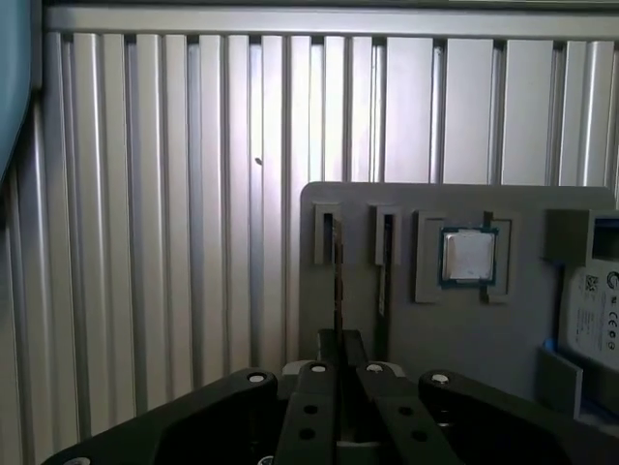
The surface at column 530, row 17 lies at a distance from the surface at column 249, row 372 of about 0.28 m.
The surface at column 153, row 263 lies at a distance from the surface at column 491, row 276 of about 0.22 m.
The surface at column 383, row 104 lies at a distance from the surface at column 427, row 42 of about 0.05 m.
